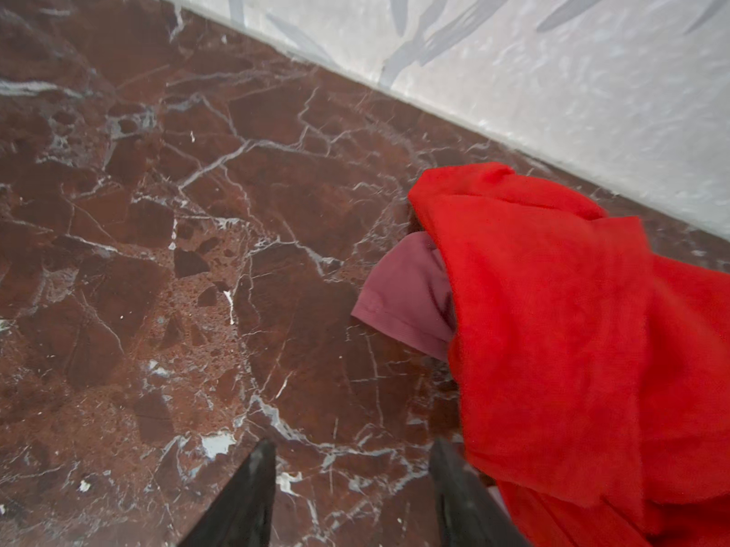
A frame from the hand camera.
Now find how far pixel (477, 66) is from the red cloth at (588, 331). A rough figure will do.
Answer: 30 cm
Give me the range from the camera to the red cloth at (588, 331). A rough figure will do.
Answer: 17 cm
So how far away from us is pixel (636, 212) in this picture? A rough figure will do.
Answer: 36 cm
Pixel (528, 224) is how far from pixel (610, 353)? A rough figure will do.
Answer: 8 cm
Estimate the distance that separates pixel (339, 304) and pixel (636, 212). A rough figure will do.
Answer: 36 cm
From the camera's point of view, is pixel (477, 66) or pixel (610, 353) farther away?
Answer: pixel (477, 66)
